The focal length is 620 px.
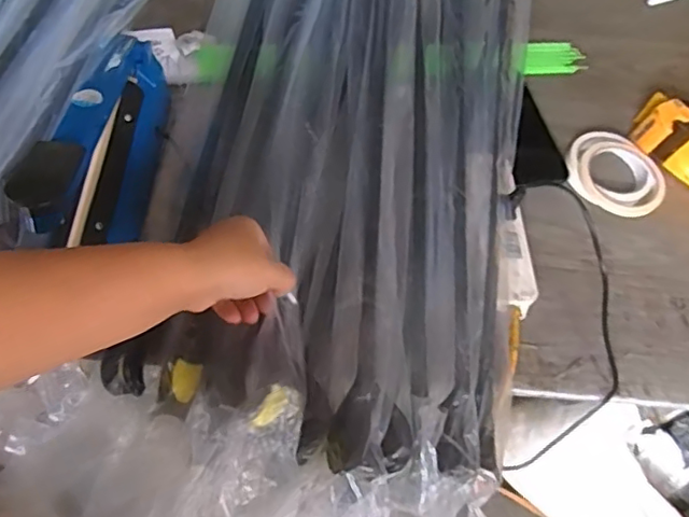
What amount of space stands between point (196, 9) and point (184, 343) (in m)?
0.46

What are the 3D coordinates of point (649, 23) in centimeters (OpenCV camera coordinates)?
(40.1, -31.5, 88.0)

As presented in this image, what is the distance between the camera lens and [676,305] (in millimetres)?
677

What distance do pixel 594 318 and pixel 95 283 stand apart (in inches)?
19.08

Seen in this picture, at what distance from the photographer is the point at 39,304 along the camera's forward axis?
1.060ft

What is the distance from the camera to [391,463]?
1.602 ft

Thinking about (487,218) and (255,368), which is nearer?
(255,368)

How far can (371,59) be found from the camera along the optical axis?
0.68 metres

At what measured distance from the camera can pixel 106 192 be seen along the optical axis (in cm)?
53.1

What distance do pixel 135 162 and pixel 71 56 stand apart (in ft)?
0.36

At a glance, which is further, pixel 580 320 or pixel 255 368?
pixel 580 320

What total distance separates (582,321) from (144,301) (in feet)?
1.45

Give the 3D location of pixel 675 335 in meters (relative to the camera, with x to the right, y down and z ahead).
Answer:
(0.321, 0.075, 0.660)

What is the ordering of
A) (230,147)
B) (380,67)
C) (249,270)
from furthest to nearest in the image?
(380,67), (230,147), (249,270)

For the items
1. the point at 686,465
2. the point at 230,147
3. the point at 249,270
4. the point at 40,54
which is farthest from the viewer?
the point at 686,465

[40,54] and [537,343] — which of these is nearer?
[40,54]

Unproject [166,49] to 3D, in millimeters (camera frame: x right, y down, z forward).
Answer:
(-198, -231, 661)

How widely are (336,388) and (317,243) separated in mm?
131

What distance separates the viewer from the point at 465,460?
50.2cm

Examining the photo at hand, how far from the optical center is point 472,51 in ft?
2.42

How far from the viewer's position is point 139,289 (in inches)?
14.77

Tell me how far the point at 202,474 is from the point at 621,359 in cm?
41.2

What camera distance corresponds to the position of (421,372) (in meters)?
0.54
